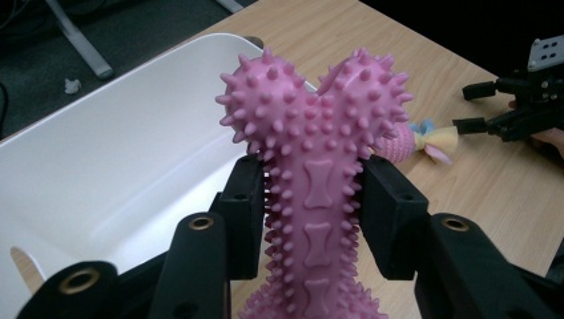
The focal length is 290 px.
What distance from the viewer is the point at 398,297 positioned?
0.310 meters

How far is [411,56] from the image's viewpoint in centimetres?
50.0

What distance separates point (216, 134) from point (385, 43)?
1.156 feet

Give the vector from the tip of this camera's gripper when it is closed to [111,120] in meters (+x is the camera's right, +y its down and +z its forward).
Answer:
(-0.168, -0.044, 0.152)

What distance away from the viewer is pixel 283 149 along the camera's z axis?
0.084 metres

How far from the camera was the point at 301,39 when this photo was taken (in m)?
0.511

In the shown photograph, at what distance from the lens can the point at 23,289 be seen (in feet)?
0.647

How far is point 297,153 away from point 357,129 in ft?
0.063

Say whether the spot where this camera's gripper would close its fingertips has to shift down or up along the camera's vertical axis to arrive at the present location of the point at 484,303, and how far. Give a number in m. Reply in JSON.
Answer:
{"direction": "down", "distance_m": 0.016}

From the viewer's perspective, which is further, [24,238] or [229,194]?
[24,238]

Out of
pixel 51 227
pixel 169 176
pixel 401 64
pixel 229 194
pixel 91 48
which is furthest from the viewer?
pixel 91 48

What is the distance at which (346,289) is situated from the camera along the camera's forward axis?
0.095 metres

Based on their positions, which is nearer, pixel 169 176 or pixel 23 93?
pixel 169 176

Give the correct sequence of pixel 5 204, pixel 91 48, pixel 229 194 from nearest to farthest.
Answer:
pixel 229 194
pixel 5 204
pixel 91 48

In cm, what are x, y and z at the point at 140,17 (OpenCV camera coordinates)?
(-77.4, -77.5, 156.3)

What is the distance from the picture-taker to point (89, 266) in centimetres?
5.7

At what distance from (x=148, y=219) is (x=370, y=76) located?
1.061ft

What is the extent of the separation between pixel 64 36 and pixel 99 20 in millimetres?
189

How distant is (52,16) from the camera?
1.534m

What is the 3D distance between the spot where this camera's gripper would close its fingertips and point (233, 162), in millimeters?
271

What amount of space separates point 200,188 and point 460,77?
45.2 centimetres

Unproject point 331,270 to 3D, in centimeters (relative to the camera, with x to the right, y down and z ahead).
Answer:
(1.6, 3.5, 9.2)

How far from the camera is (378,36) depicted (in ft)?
1.722

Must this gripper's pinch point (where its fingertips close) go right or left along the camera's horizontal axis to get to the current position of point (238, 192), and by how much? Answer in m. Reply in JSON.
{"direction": "left", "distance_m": 0.021}

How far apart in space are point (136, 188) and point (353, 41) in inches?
16.70

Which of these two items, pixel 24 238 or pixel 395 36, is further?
pixel 395 36

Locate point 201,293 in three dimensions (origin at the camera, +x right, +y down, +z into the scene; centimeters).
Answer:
(-1.4, 2.3, 4.9)
